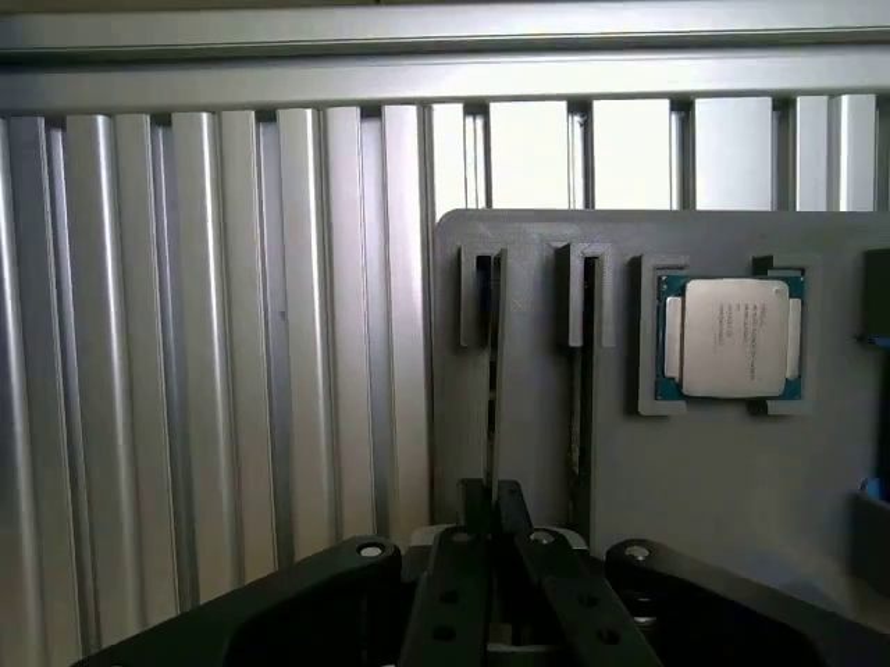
how far away is the slatted table seen at 210,349 from the camera in this shot
Measure in centimetres.
Answer: 21.0
Teleop here, how wide is the processor chip seen at 730,335 so I can set the jaws? Measure in centimetres.
Answer: 3.7
Distance from the grey holder seen at 696,528 to the processor chip seen at 730,335? Measure in centimetres.
Answer: 7.5
